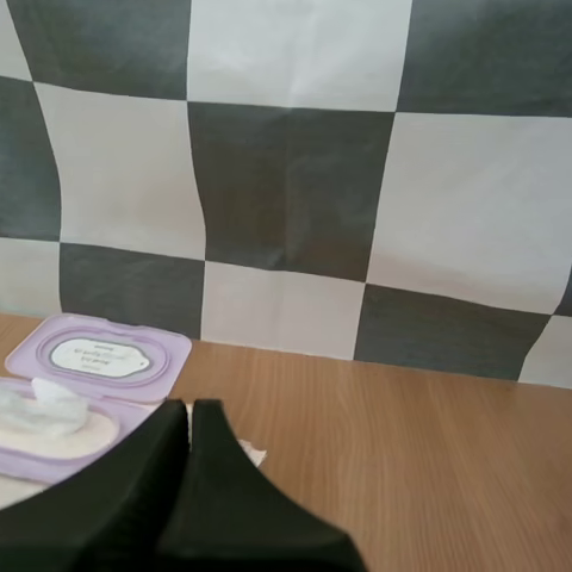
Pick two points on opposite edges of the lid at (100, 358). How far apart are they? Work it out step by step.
Real size ≈ 10.8 cm
Endpoints: (20, 344), (177, 373)
Apparent size = sqrt((177 - 20)^2 + (373 - 344)^2) = 160 px
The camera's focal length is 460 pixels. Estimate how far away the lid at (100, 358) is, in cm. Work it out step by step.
Distance from the camera = focal length * real size / apparent size = 460 * 10.8 / 160 = 31.1 cm
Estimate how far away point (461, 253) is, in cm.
38.4
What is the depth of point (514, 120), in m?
0.333
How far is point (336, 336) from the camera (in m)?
0.454
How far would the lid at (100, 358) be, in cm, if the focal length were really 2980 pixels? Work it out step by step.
Distance from the camera = focal length * real size / apparent size = 2980 * 10.8 / 160 = 201.2 cm
